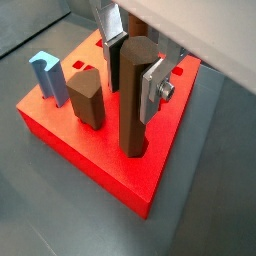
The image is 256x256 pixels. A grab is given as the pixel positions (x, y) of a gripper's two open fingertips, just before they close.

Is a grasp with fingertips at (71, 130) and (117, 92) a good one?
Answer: Yes

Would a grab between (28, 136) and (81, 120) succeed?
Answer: No

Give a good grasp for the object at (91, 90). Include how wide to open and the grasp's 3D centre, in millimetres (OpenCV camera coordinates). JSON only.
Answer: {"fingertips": [[64, 112], [111, 97]], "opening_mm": 63, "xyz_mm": [-49, -23, 208]}

